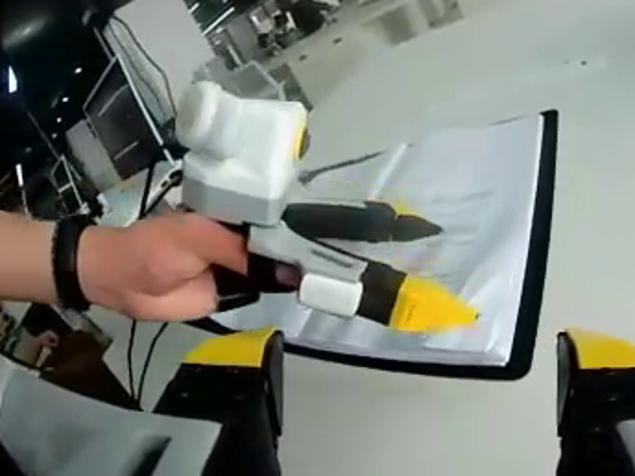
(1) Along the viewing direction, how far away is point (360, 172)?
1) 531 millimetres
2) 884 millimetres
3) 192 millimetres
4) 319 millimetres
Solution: 1
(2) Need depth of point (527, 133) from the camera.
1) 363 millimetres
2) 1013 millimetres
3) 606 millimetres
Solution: 1
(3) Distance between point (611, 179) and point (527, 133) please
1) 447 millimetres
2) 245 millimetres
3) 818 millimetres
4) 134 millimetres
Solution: 4
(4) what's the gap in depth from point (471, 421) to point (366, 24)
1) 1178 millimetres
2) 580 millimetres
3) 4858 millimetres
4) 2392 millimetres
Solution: 4
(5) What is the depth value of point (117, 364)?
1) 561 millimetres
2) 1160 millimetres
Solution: 1
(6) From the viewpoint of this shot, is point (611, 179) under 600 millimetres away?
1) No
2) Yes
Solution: 2
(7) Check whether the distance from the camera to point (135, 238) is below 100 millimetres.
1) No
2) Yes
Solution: 1
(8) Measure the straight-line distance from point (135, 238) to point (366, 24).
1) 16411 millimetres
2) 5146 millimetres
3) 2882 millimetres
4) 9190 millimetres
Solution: 3
